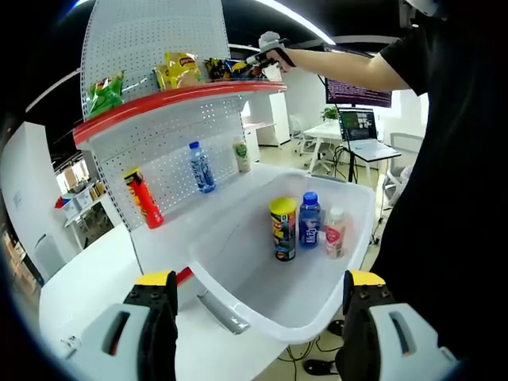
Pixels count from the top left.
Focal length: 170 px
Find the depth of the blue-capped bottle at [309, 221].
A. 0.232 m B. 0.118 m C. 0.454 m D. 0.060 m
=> C
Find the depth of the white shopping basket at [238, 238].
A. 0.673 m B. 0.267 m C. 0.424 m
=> C
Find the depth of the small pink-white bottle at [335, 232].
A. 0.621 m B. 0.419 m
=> B
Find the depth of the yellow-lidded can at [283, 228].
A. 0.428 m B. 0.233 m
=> A
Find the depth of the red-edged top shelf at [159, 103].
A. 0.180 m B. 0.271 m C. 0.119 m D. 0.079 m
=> B
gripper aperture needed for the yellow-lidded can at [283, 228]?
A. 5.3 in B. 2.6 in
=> B
